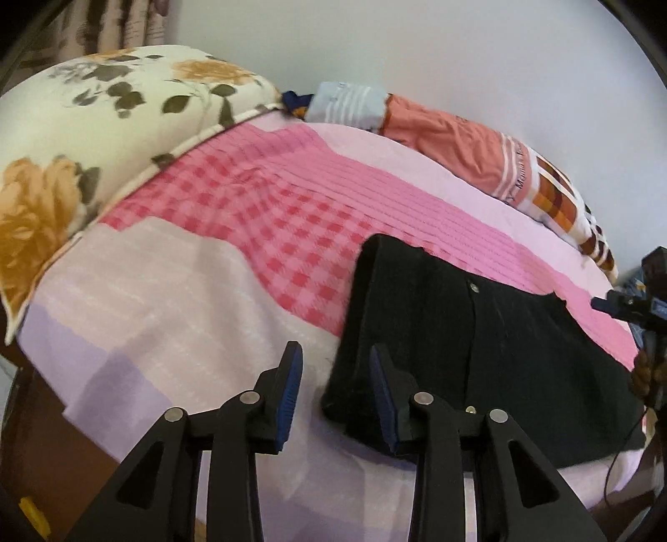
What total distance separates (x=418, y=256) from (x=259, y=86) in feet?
1.453

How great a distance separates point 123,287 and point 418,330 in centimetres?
23.1

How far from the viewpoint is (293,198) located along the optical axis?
287 millimetres

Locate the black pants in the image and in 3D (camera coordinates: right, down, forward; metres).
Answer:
(480,346), at (0.118, 0.052, 0.180)

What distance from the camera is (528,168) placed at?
0.399 metres

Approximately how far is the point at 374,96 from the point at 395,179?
0.241m

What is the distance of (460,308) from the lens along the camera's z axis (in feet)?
0.627

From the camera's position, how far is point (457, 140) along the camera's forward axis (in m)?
0.415

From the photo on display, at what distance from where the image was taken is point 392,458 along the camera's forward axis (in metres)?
0.136

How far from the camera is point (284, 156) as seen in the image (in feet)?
1.120

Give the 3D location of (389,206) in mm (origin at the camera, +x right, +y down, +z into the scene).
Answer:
(73, -99, 321)

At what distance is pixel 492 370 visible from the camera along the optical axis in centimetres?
17.4

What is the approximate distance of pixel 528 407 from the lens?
16.4 cm

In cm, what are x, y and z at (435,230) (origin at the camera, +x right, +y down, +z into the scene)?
(13.3, -6.7, 31.2)

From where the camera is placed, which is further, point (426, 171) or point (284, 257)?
point (426, 171)

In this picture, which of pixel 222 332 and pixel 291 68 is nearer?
pixel 222 332

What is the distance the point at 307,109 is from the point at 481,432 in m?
0.543

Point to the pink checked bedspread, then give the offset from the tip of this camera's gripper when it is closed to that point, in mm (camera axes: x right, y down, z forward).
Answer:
(250, 217), offset (-77, -95, 93)

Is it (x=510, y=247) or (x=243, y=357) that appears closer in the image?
(x=243, y=357)
